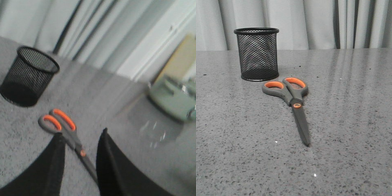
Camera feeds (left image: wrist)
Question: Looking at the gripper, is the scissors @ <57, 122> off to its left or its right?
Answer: My answer: left.

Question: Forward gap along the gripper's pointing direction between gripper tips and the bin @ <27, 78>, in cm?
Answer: About 26.5 cm, forward only.

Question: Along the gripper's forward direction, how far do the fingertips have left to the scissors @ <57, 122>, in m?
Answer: 0.263 m from the fingertips.

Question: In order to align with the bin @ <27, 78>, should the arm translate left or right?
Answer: left

